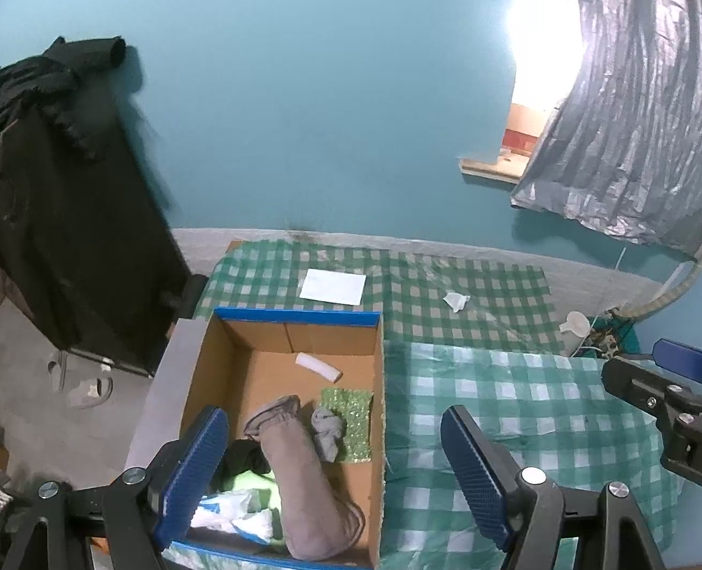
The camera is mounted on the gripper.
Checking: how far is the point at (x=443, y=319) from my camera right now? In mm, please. Approximately 951 mm.
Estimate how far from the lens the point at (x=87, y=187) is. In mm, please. That's 685 mm.
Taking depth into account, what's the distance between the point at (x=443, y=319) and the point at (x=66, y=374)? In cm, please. 174.9 cm
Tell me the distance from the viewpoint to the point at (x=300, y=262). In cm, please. 109.9 cm or so.
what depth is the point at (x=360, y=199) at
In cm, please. Roughly 99.8 cm from the viewpoint.
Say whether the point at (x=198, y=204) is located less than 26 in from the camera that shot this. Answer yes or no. no
